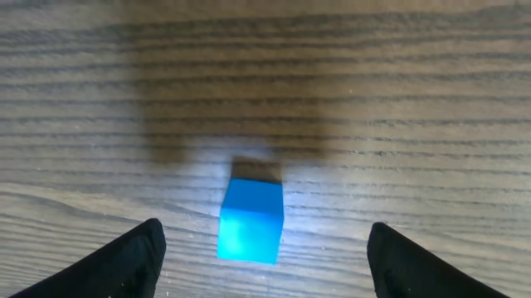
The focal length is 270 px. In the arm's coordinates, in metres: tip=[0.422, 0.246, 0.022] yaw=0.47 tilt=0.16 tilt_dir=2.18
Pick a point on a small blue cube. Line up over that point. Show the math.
Small blue cube: pixel (251, 219)
Where the gripper would land: (266, 219)
Offset right in the image ≈ -0.006 m
Offset up in the image ≈ 0.000 m
Image right, in the arm's axes = (cos(yaw), sin(yaw)) = (cos(0.47), sin(0.47)) = (0.892, 0.453)
Image up, in the arm's axes = (-sin(yaw), cos(yaw)) = (-0.453, 0.892)
Move = offset right * image right + offset up * image up = -0.006 * (0.892, 0.453) + 0.000 * (-0.453, 0.892) = (-0.005, -0.003) m
Goal = tip + move = (0.422, 0.246) + (-0.005, -0.003) = (0.417, 0.243) m
Length of the move = sqrt((-0.005)^2 + (-0.003)^2) = 0.006 m
Lined up to begin with (within 0.02 m)? 0.006 < 0.02, so yes
